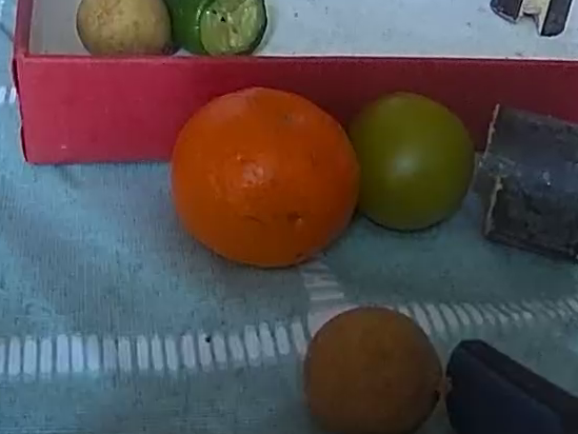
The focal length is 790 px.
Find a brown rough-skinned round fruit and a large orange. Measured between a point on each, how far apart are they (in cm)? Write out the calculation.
Brown rough-skinned round fruit: at (370, 365), depth ≈ 13.5 cm
Large orange: at (264, 175), depth ≈ 16.7 cm
Difference in the image plane ≈ 3.7 cm
Depth difference = 16.7 − 13.5 = 3.2 cm
Straight-line distance = √(difference in the image plane² + depth difference²) = √(3.7² + 3.2²) = 4.9 cm
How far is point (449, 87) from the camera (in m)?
0.207
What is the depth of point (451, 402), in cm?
13.2
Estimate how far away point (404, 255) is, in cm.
19.0
